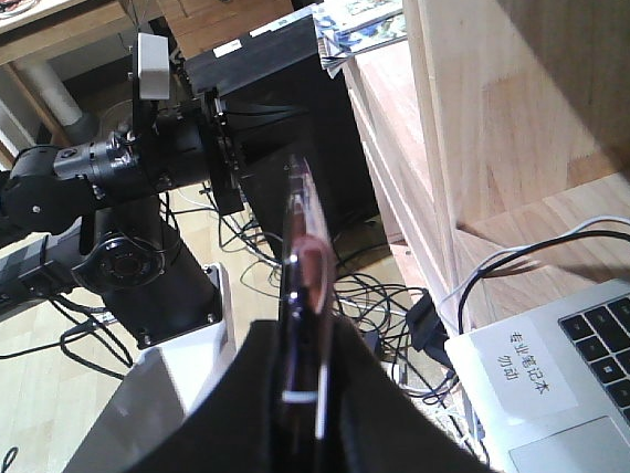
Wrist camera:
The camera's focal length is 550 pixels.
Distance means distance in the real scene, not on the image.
Going straight from point [387, 160] to point [566, 455] covers 0.54 metres.
The scene depth at point [566, 455] is 0.37 metres.
Point [575, 167] is at a depth of 0.52 metres.
The scene depth at point [387, 160] is 0.84 metres.
Of point [354, 370] and point [137, 67], nearest the camera position is point [354, 370].
From where the picture was taken, point [202, 73] is about 1.34 metres away.
The estimated depth of point [301, 126] from the camera is 0.46 metres.
